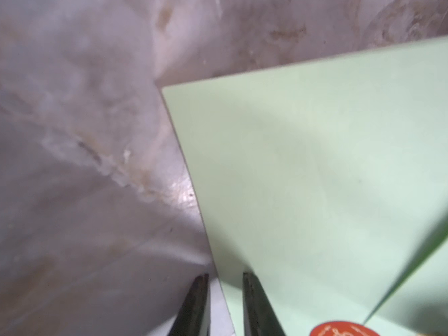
Query: Suppose a check flags an error unless the red seal sits left of the gripper from the camera's view. Would the check pass?
Options: yes | no
Result: no
Query: A robot ignoring depth compares the image sizes of the light green envelope and the red seal. Would it overestimate or underestimate the true size of the red seal relative to the light green envelope?
Options: underestimate | overestimate
Result: underestimate
Query: Which border of the image, left or right, is nearer to the light green envelope?
Options: right | left
Result: right
Query: To focus on the red seal instead of the light green envelope, should a photographer set the lens farther or nearer?
Options: nearer | farther
Result: farther
